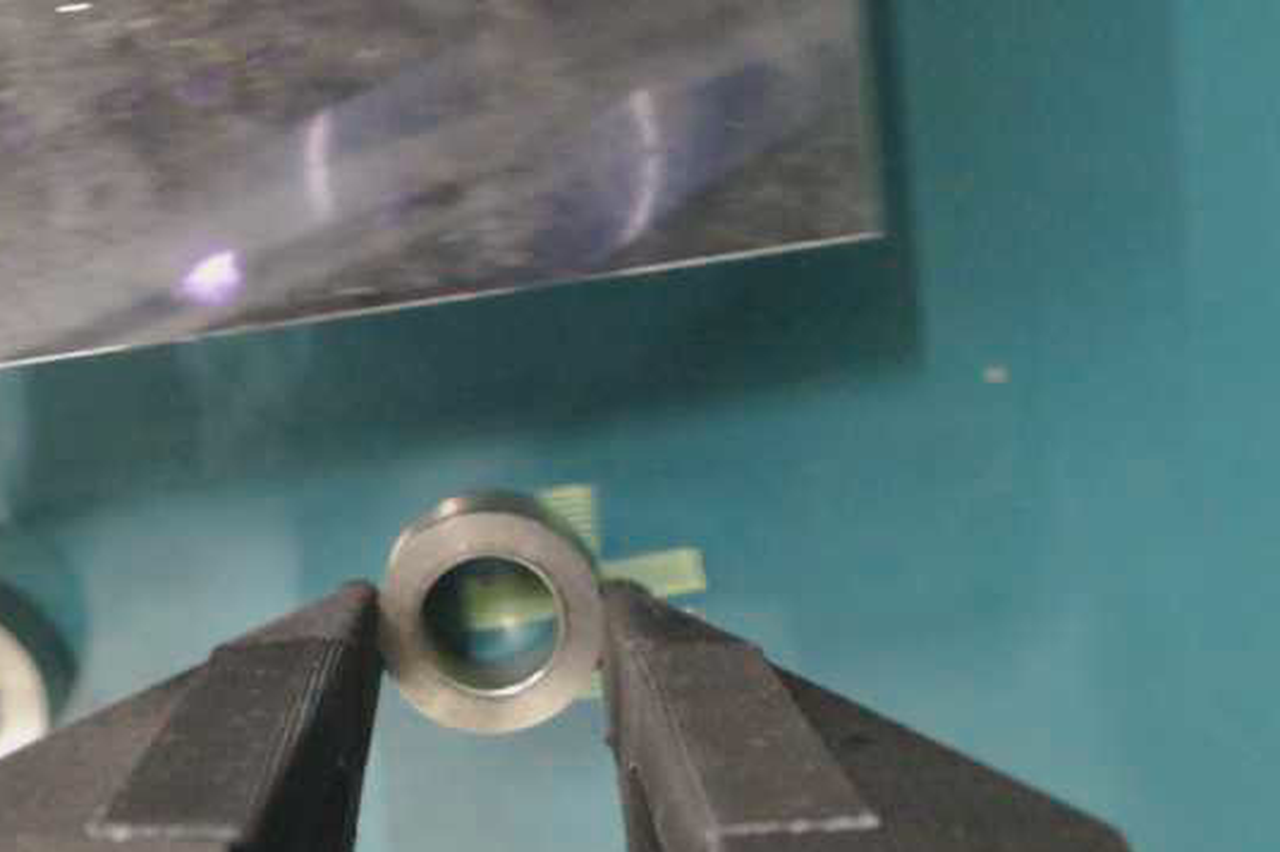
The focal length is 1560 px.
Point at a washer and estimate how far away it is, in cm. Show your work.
Pixel: (496, 537)
Endpoints: (491, 494), (491, 733)
Apparent size = 733 - 494 = 239 px
True size: about 2.5 cm
Distance = focal length * true size / apparent size = 1560 * 2.5 / 239 = 16.3 cm
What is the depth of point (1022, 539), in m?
0.175
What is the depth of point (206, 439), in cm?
17.0
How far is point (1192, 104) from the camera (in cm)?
16.2
